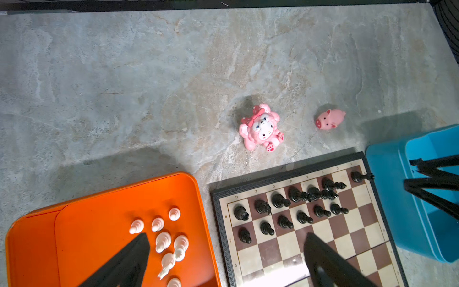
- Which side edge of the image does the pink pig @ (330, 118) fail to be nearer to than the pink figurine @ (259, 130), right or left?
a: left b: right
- a
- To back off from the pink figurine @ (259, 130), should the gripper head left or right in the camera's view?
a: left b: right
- a
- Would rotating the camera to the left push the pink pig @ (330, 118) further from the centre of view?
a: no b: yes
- b
